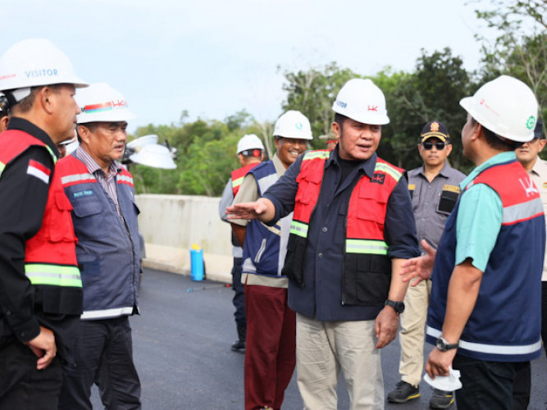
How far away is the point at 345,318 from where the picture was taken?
346 cm

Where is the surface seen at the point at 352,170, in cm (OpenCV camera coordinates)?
(48, -21, 366)

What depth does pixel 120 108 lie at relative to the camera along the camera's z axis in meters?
3.82

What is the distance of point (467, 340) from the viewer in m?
2.84

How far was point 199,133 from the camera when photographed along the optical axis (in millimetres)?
48575

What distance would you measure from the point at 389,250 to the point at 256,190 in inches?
65.7

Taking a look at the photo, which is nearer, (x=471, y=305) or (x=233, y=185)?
(x=471, y=305)

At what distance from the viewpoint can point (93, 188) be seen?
359 centimetres

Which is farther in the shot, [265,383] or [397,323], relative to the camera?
[265,383]

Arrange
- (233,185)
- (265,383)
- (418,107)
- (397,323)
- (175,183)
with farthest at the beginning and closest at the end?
(175,183)
(418,107)
(233,185)
(265,383)
(397,323)

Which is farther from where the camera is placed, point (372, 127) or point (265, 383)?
point (265, 383)

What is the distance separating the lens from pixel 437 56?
826 inches

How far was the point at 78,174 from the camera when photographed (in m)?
3.59

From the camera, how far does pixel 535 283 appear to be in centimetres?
285

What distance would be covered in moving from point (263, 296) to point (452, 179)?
7.36 feet

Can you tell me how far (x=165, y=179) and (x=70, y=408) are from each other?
2874 cm

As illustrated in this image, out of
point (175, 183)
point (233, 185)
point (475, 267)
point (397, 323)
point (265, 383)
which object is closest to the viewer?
point (475, 267)

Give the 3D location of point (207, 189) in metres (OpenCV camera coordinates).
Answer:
(-3.06, -0.71, 28.21)

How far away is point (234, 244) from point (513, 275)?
4.61 meters

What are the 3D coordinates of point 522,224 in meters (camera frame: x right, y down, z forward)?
(1.13, 0.09, 2.75)

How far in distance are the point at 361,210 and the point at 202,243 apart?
983 cm

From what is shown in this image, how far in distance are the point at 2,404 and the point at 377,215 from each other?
2.13 metres

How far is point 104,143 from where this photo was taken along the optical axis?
12.3 feet
